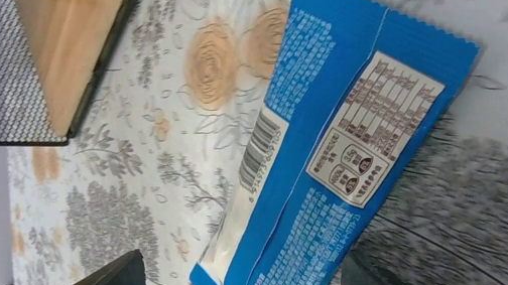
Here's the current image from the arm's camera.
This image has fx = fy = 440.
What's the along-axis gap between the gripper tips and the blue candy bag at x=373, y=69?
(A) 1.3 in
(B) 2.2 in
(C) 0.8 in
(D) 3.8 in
(A)
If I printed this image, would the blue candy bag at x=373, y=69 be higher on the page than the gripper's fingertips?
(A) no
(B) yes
(B)
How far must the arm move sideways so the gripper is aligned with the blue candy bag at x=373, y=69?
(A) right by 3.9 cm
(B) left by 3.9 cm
(A)
